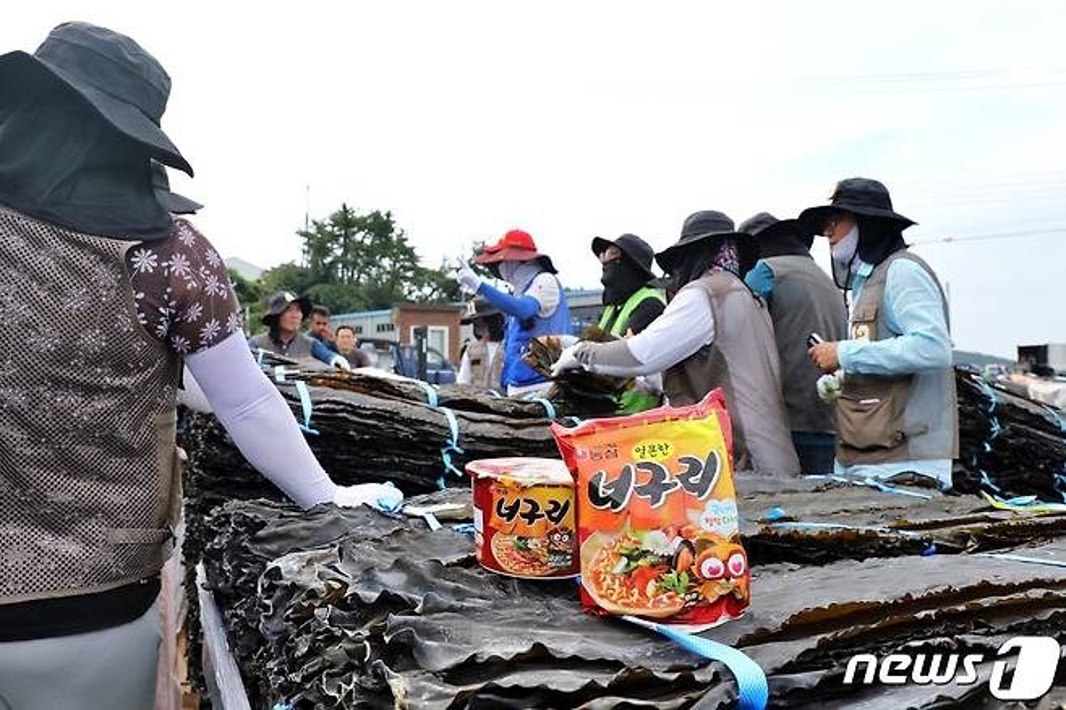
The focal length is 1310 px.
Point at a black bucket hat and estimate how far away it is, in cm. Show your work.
Position in the image: (854, 205)
Opposite edges: (801, 213), (891, 200)
Span in the image = sqrt((891 - 801)^2 + (213 - 200)^2) = 91 px
Real span ≈ 29.0 cm
Distance from the camera = focal length * real span / span in the image = 1310 * 29.0 / 91 = 417.5 cm
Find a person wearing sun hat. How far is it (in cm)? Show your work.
Position in the image: (886, 341)
Opposite edges: (857, 179), (909, 474)
Span in the image = sqrt((909 - 857)^2 + (474 - 179)^2) = 300 px
Real span ≈ 91.0 cm
Distance from the camera = focal length * real span / span in the image = 1310 * 91.0 / 300 = 397.4 cm
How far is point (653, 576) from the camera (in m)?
2.207
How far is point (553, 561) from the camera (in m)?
2.411
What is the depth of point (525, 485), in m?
2.406
